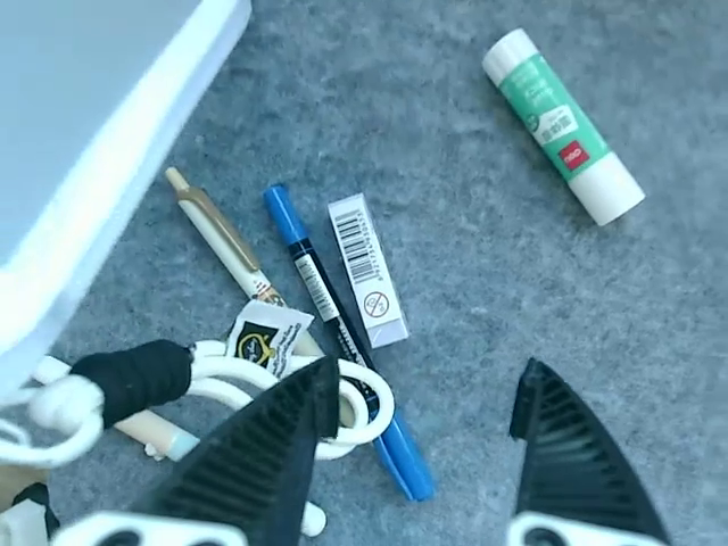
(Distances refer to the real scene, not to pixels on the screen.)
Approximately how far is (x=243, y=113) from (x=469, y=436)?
168 millimetres

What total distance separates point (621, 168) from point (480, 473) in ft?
0.441

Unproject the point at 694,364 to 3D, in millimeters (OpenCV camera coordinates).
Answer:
(128, 37, 208)

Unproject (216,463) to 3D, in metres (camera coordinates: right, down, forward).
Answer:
(-0.028, 0.033, 0.089)

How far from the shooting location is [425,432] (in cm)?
21.6

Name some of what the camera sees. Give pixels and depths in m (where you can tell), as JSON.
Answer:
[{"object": "cream pen", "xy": [226, 245], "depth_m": 0.216}, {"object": "blue pen", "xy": [340, 341], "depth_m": 0.211}, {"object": "white block", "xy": [366, 270], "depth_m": 0.203}, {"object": "glue stick", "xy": [562, 126], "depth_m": 0.198}, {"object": "coiled white cable", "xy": [232, 369]}, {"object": "black tie", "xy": [126, 375]}]

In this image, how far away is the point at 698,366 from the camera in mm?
208

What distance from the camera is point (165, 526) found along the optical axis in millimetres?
76

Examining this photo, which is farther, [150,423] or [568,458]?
[150,423]

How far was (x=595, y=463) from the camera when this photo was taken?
3.54 inches

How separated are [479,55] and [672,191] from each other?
0.097 m

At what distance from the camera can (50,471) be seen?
0.226 metres

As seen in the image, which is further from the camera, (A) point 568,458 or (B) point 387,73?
(B) point 387,73

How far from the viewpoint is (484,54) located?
0.707 feet

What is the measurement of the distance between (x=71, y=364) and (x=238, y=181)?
110 mm

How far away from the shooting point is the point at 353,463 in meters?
0.218

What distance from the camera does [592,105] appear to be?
212 mm
